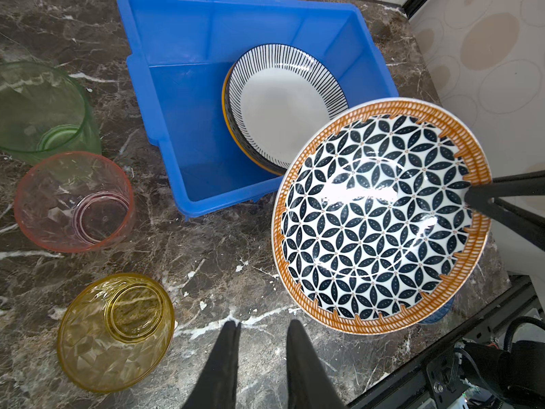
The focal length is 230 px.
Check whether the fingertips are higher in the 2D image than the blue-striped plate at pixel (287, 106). No.
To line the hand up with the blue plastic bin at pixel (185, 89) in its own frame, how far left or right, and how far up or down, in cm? The alignment correction needed for the blue plastic bin at pixel (185, 89) in the gripper's own frame is 10.9 centimetres to the left and 7.8 centimetres up.
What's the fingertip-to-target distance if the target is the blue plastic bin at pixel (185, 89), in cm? I estimate 34.7 centimetres.
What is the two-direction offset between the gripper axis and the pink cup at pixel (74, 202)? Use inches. The sideways and vertical offset from the gripper's axis to the pink cup at pixel (74, 202) is 8.4 inches to the left and 1.1 inches down.
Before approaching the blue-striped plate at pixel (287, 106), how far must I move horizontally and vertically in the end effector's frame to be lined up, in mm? Move the gripper 50 millimetres to the right and 52 millimetres up.
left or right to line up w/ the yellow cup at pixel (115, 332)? I'm going with left.
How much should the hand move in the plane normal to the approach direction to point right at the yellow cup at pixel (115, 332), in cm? To line the gripper up with the yellow cup at pixel (115, 332) in its own frame, it should move 16.0 centimetres to the left and 14.5 centimetres down.
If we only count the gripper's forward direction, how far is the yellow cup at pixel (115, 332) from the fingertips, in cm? About 10.8 centimetres.
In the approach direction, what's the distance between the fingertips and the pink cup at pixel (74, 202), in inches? 7.0 inches forward.
